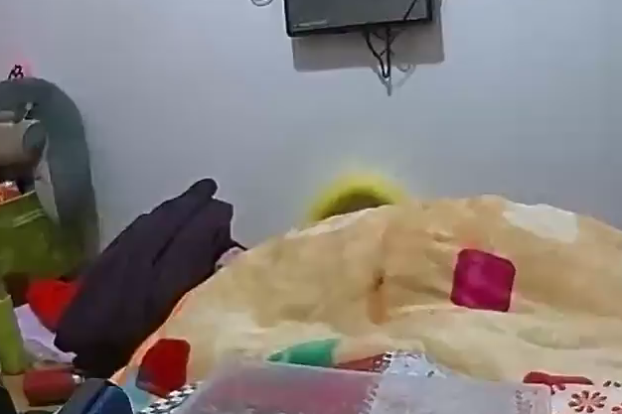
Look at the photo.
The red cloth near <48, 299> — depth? Roughly 117.9 cm.
